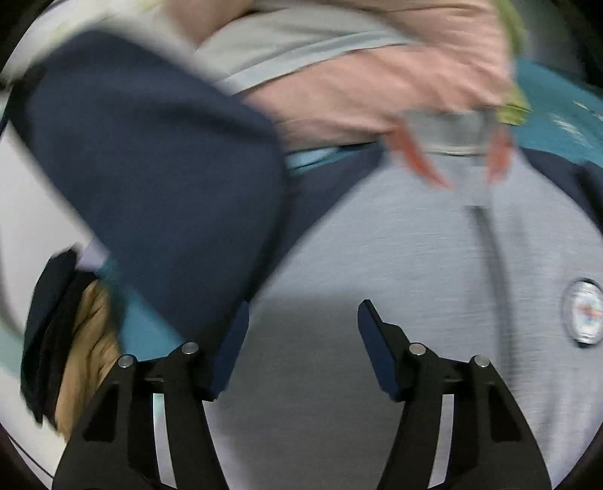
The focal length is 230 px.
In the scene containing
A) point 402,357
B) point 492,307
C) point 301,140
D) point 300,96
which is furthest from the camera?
point 301,140

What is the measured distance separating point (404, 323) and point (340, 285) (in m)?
0.050

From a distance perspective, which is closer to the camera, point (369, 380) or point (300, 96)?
point (369, 380)

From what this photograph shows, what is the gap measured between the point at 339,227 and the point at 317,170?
4.01 inches

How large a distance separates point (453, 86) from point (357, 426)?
0.983 ft

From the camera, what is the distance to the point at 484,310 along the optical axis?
9.6 cm

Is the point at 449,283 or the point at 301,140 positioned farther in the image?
the point at 301,140

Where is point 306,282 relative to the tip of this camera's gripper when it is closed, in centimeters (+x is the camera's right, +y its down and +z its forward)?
(0.3, -1.1, 3.5)

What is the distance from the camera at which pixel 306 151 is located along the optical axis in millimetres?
302

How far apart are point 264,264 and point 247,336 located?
0.201 ft

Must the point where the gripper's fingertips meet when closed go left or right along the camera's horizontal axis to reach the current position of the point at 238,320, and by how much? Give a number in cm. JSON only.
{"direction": "left", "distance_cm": 2.9}

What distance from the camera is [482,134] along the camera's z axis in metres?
0.179

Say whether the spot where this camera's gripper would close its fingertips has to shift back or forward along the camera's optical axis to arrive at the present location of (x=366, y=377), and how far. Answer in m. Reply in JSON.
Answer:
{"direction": "back", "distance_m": 0.024}

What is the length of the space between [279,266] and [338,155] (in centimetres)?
15.9

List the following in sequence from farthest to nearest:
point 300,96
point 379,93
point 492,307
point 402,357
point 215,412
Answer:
point 300,96, point 379,93, point 215,412, point 492,307, point 402,357

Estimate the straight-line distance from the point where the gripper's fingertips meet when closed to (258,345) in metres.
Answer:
0.048

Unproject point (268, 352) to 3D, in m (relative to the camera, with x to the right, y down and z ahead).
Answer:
(-0.022, 0.071, 0.141)

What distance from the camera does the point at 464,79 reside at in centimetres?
14.7

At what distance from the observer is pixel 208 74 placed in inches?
9.71

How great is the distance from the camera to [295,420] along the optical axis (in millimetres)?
103

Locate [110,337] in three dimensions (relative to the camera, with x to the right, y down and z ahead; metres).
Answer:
(-0.224, 0.108, 0.188)

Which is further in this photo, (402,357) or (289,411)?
(289,411)

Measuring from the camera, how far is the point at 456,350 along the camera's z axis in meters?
0.092

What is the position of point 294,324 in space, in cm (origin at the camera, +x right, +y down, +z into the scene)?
(-0.4, 5.2, 14.6)

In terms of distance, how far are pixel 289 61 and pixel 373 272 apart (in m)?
0.265

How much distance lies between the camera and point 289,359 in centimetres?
13.2

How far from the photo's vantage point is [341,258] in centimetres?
16.5
